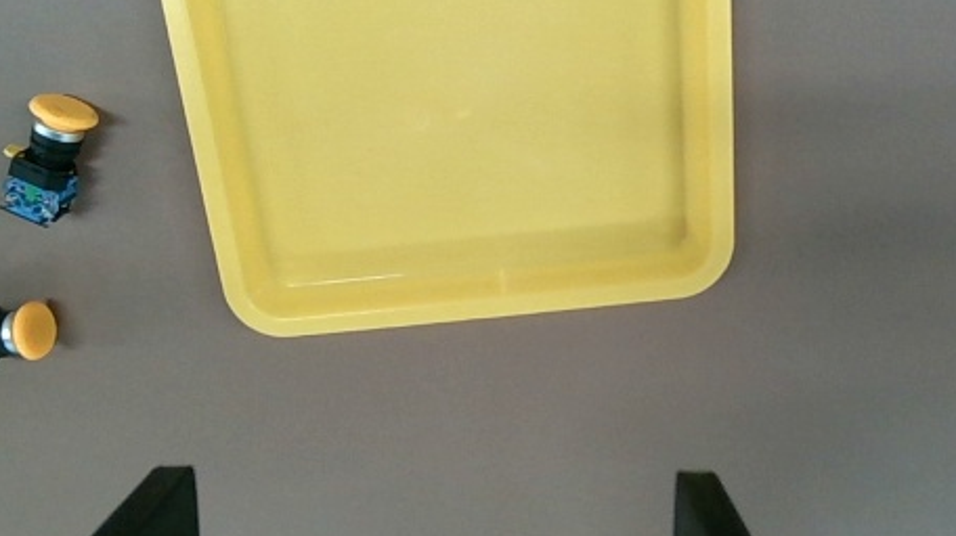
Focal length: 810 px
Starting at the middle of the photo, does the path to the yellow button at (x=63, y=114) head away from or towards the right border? away from
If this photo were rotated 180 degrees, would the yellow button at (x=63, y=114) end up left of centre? no
